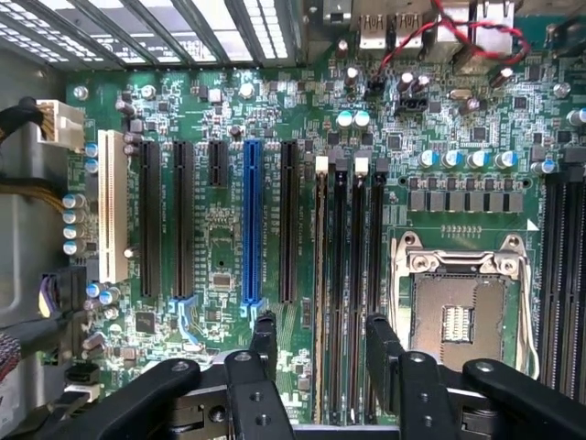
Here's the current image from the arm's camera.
Input: How far away does the spot at (321, 294) sit from the point where this was shot?
Output: ~20.6 cm.
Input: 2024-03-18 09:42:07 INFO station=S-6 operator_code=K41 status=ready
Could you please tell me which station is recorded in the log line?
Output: The station recorded in the log line is S-6.
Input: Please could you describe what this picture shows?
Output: The picture looks down on a green computer motherboard inside a metal case, with expansion slots, memory slots and a processor socket, and black gripper fingers reaching in from the bottom.
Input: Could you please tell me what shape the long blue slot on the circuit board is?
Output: The blue slot is a long, narrow rectangle.
Input: Please report the distance between the lens and the surface at (217, 36).
Output: ~17.1 cm.
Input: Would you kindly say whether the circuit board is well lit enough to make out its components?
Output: Yes, the board is well lit and its components are easy to make out.
Input: For the log: distance between the surface at (330, 321) and the spot at (321, 294)?
Output: ~1.6 cm.
